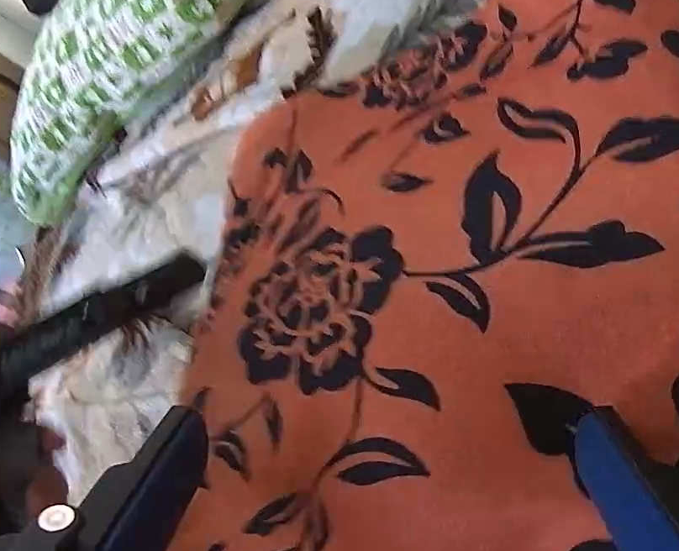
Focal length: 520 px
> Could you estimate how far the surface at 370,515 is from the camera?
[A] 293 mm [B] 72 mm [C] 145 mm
[C] 145 mm
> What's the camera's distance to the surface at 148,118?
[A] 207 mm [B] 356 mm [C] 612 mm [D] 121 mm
[C] 612 mm
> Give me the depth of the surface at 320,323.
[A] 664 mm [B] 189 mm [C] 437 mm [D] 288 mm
[B] 189 mm
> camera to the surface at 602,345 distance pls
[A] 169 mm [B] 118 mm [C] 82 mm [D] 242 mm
[B] 118 mm
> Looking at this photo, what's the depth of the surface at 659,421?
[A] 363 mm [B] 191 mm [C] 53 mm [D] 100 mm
[D] 100 mm
